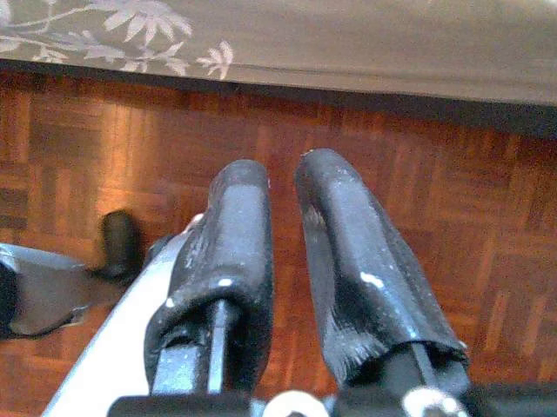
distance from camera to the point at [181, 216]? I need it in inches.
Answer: 27.2 inches
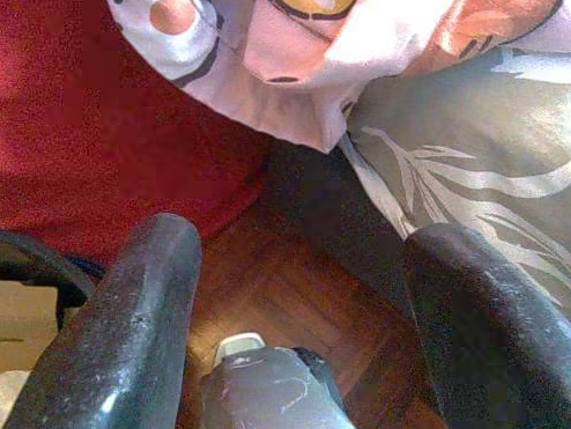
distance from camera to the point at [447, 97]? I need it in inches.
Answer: 12.8 inches
